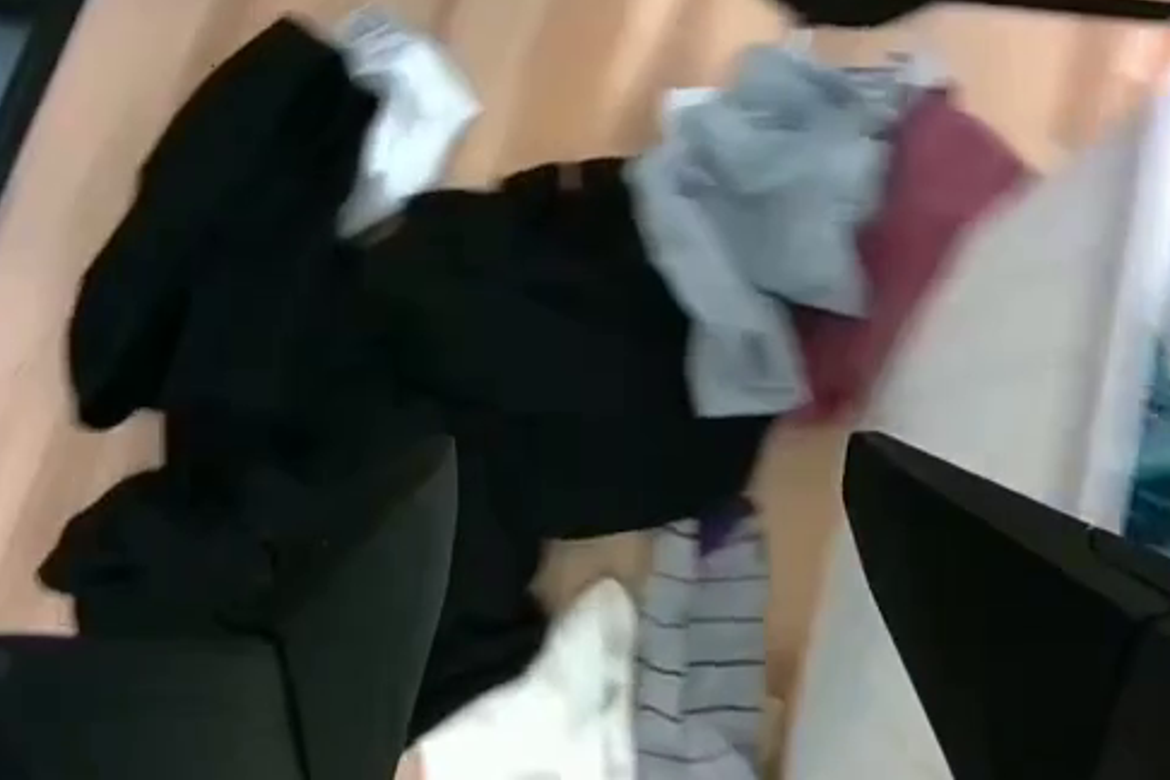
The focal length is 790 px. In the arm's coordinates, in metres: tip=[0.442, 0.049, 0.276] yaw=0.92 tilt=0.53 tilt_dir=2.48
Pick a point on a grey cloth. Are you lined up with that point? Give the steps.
Grey cloth: pixel (757, 217)
Spot straight below the gripper: (617, 483)
Gap right in the picture ≈ 0.061 m
Gap up in the picture ≈ 0.116 m
Picture right, in the arm's axes = (cos(yaw), sin(yaw)) = (cos(0.92), sin(0.92)) = (0.606, 0.796)
Picture up, in the arm's axes = (-sin(yaw), cos(yaw)) = (-0.796, 0.606)
Move = gap right * picture right + gap up * picture up = 0.061 * (0.606, 0.796) + 0.116 * (-0.796, 0.606) = (-0.055, 0.119) m
New position = tip + move = (0.442, 0.049) + (-0.055, 0.119) = (0.387, 0.168) m
Distance to move = sqrt((-0.055)^2 + 0.119^2) = 0.131 m
Lined up (within 0.02 m)? 0.131 >= 0.02, so no
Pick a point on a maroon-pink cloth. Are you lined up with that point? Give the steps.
Maroon-pink cloth: pixel (916, 227)
Spot straight below the gripper: (617, 483)
Gap right in the picture ≈ 0.122 m
Gap up in the picture ≈ 0.104 m
Picture right, in the arm's axes = (cos(yaw), sin(yaw)) = (cos(0.92), sin(0.92)) = (0.606, 0.796)
Picture up, in the arm's axes = (-sin(yaw), cos(yaw)) = (-0.796, 0.606)
Move = gap right * picture right + gap up * picture up = 0.122 * (0.606, 0.796) + 0.104 * (-0.796, 0.606) = (-0.009, 0.160) m
New position = tip + move = (0.442, 0.049) + (-0.009, 0.160) = (0.433, 0.209) m
Distance to move = sqrt((-0.009)^2 + 0.160^2) = 0.160 m
Lined up (within 0.02 m)? 0.160 >= 0.02, so no
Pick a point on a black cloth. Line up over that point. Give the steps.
Black cloth: pixel (504, 347)
Spot straight below the gripper: (617, 483)
Gap right in the picture ≈ -0.050 m
Gap up in the picture ≈ 0.057 m
Picture right, in the arm's axes = (cos(yaw), sin(yaw)) = (cos(0.92), sin(0.92)) = (0.606, 0.796)
Picture up, in the arm's axes = (-sin(yaw), cos(yaw)) = (-0.796, 0.606)
Move = gap right * picture right + gap up * picture up = -0.050 * (0.606, 0.796) + 0.057 * (-0.796, 0.606) = (-0.076, -0.005) m
New position = tip + move = (0.442, 0.049) + (-0.076, -0.005) = (0.366, 0.044) m
Distance to move = sqrt((-0.076)^2 + (-0.005)^2) = 0.076 m
Lined up to begin with (within 0.02 m)? 0.076 >= 0.02, so no
